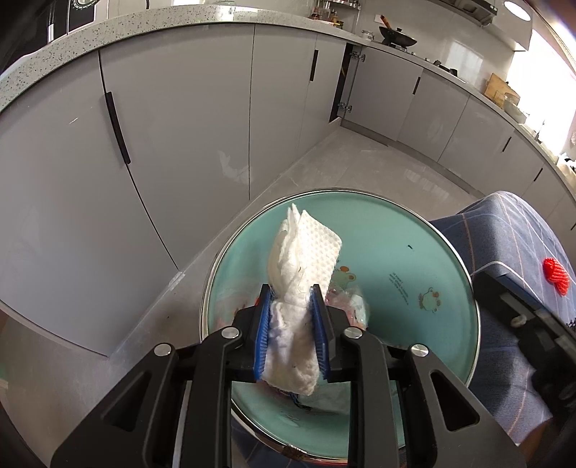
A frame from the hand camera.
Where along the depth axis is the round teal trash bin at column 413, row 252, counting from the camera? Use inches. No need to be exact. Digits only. 8
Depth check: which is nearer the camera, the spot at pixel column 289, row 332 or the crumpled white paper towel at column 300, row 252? spot at pixel column 289, row 332
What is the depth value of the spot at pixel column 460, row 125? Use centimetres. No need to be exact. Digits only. 107
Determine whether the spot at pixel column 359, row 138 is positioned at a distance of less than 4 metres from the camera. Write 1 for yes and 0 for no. 1
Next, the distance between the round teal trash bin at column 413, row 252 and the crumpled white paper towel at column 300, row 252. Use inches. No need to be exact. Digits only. 6
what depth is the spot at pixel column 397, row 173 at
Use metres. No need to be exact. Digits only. 1.32
